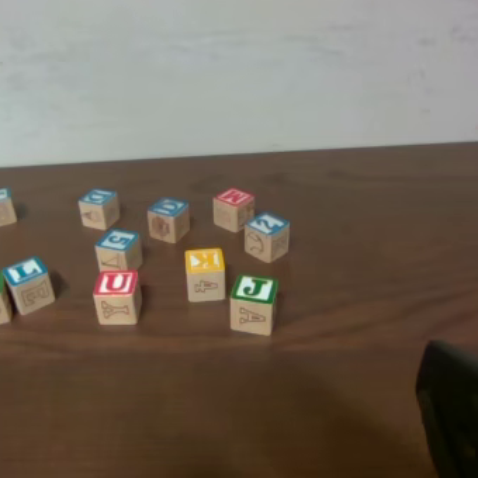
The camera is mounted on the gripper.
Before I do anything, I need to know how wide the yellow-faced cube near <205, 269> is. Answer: 28 mm
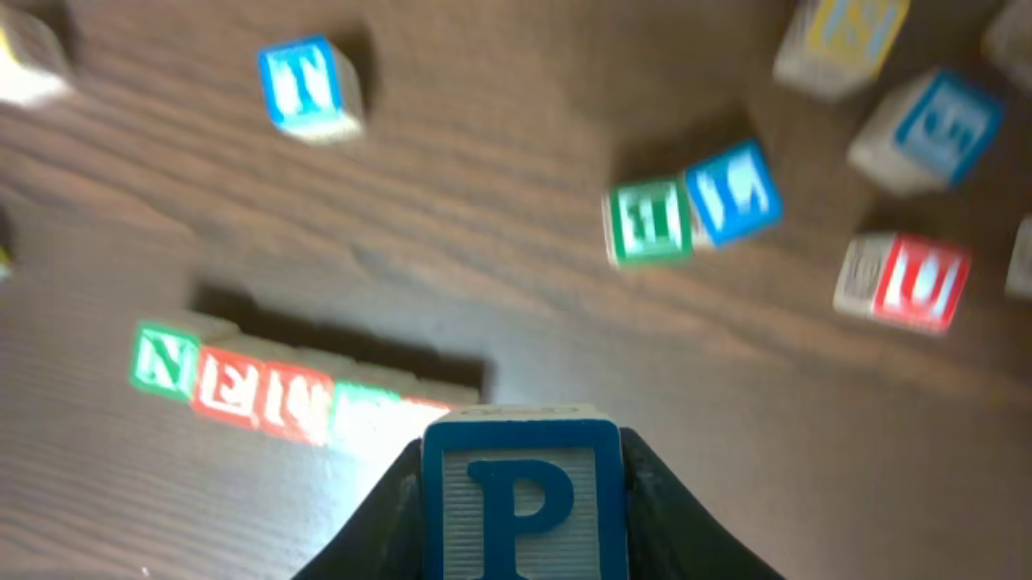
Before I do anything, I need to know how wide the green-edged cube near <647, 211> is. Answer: 32 mm
